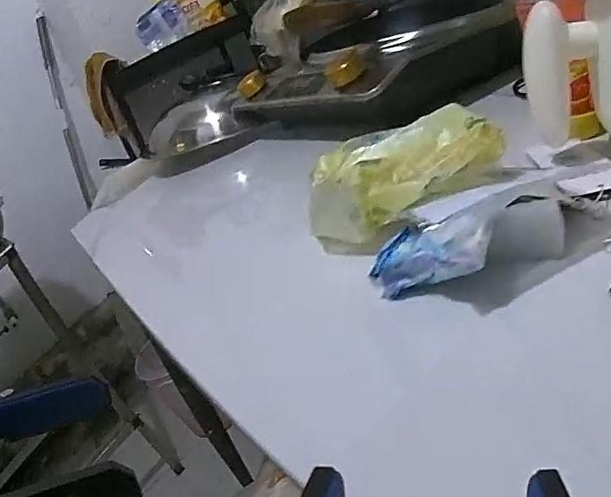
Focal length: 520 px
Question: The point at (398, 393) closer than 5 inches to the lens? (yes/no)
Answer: no

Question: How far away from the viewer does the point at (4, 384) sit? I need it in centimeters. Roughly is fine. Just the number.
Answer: 153

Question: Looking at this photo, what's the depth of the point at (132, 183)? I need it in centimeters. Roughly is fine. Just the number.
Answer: 88

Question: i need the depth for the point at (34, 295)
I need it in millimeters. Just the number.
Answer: 1027

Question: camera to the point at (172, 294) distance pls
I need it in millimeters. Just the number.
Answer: 420

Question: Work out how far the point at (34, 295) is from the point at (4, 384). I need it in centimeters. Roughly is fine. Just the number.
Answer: 77

